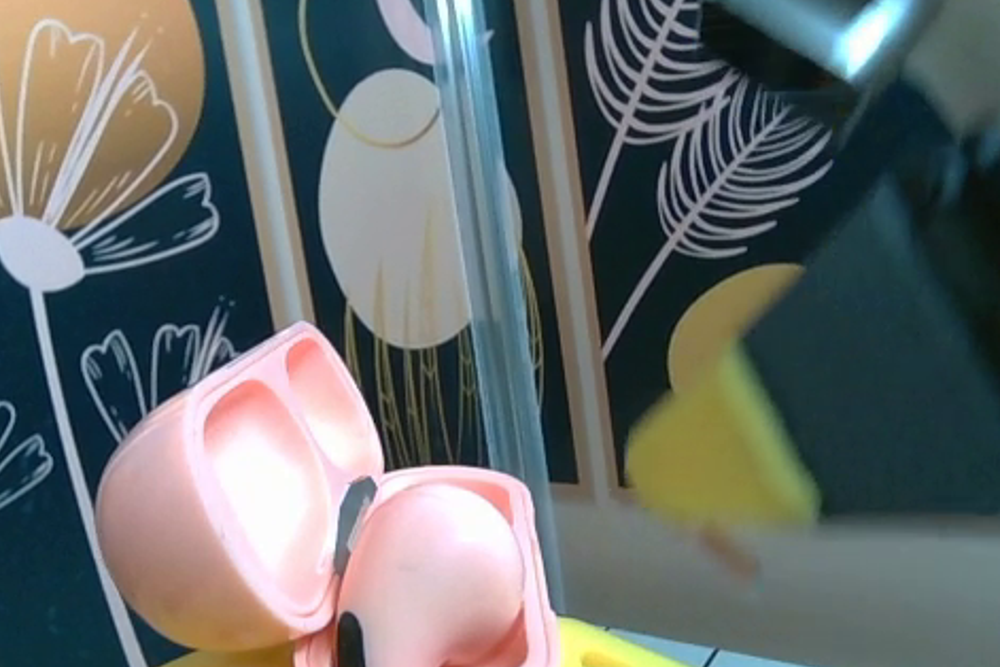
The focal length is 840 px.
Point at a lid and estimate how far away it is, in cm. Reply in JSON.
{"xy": [281, 419], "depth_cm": 8.2}
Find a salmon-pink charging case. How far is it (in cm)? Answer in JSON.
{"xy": [185, 515], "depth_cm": 6.1}
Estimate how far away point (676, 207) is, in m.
0.723
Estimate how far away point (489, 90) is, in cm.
79.9
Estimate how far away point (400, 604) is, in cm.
6.7
